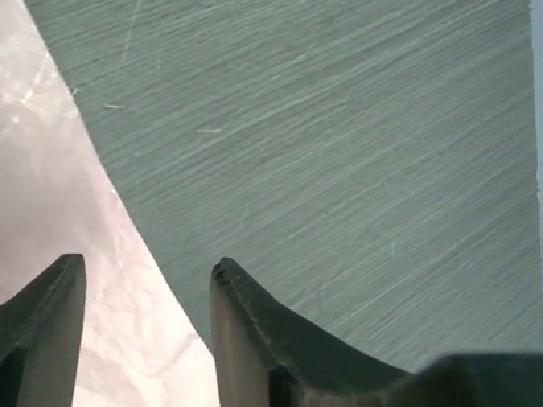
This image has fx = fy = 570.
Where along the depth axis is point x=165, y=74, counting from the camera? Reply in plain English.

Point x=165, y=74 appears at a camera distance of 23.7 centimeters.

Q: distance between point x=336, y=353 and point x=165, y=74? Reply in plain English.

The vector from point x=336, y=353 to point x=165, y=74 has a length of 17.5 centimeters.

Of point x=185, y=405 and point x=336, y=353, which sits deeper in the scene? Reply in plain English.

In terms of distance to the camera, between point x=185, y=405 and point x=336, y=353 the larger belongs to point x=185, y=405.

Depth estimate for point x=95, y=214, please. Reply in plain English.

Looking through the camera, point x=95, y=214 is about 22.8 centimeters away.

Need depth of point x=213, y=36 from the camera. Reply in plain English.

Point x=213, y=36 sits 24.8 centimeters from the camera.

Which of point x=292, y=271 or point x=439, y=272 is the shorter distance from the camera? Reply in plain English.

The nearer to the camera, of point x=292, y=271 and point x=439, y=272, is point x=292, y=271.

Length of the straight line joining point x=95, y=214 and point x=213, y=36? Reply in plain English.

Point x=95, y=214 and point x=213, y=36 sit about 9.3 centimeters from each other.

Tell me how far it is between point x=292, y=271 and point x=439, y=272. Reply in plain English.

Going straight from point x=292, y=271 to point x=439, y=272 covers 12.4 centimeters.

